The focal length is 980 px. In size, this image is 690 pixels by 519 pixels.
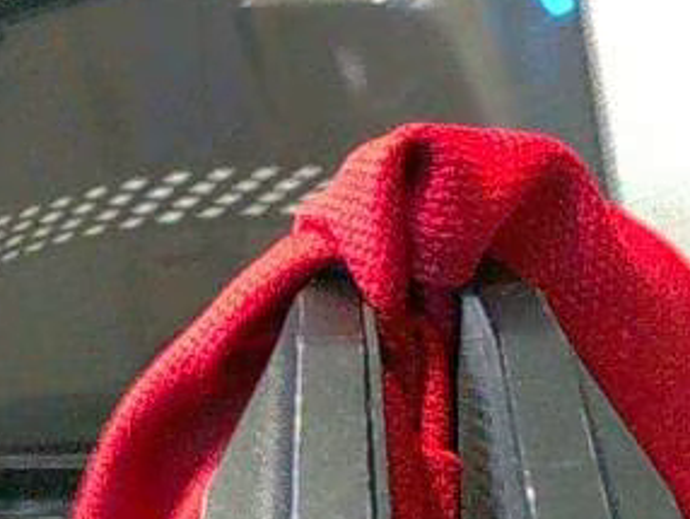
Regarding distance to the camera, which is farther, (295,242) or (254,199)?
(254,199)

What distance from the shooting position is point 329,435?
3.06 inches

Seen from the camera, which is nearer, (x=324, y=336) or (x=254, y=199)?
(x=324, y=336)

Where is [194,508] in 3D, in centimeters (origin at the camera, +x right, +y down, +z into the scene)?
(-1.5, 2.4, 9.8)

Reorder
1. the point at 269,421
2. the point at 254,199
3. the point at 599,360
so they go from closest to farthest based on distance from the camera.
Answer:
the point at 269,421 → the point at 599,360 → the point at 254,199

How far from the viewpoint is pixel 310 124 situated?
0.42 m

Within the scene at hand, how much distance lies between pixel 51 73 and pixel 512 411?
43.0cm

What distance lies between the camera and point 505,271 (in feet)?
0.31

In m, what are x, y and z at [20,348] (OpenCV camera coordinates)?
(-0.175, 0.048, 0.527)

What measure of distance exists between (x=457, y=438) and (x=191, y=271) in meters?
0.39

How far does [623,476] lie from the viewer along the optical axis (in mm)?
77

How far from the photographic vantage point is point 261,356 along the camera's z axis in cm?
10.0

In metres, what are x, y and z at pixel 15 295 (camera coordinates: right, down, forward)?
(-0.177, 0.019, 0.520)

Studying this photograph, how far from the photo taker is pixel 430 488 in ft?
0.29

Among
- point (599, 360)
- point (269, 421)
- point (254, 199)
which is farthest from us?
point (254, 199)

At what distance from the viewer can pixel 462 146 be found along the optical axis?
93mm

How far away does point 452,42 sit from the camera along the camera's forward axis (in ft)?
1.29

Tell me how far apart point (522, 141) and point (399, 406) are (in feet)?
0.10

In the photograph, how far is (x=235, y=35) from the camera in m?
0.42

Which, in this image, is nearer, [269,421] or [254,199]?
[269,421]

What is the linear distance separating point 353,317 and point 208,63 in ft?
1.19
